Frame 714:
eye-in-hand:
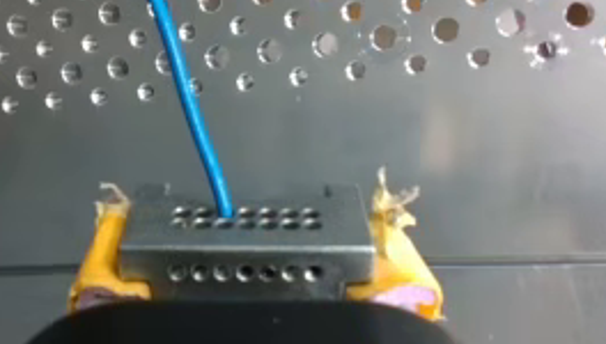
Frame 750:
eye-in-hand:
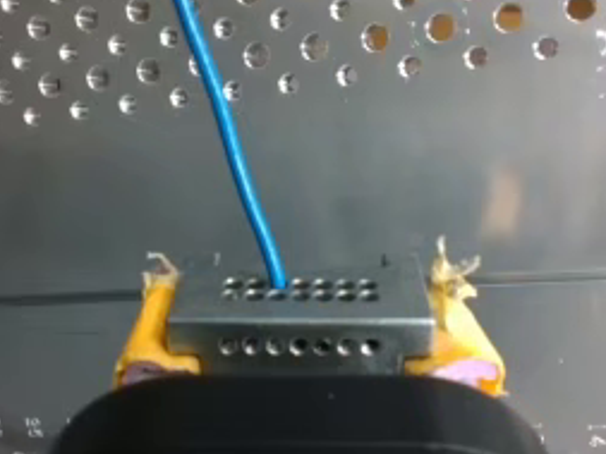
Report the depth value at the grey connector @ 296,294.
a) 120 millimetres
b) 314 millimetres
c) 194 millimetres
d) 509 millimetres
a
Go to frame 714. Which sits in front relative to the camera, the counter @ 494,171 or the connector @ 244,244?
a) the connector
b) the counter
a
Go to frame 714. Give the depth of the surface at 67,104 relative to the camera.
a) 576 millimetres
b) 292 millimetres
b
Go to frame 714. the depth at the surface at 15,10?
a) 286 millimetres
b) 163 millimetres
a
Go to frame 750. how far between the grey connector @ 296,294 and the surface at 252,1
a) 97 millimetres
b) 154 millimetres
b
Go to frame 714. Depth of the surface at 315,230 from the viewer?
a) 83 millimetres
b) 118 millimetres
b
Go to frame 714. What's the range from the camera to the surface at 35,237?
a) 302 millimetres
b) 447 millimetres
a
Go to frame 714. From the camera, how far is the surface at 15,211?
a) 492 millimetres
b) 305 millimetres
b
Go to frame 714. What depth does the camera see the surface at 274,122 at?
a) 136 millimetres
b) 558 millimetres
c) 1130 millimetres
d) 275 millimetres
d
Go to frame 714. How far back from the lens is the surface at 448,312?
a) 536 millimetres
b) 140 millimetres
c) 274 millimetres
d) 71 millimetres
c
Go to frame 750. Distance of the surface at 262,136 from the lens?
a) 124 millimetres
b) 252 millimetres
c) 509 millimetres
b
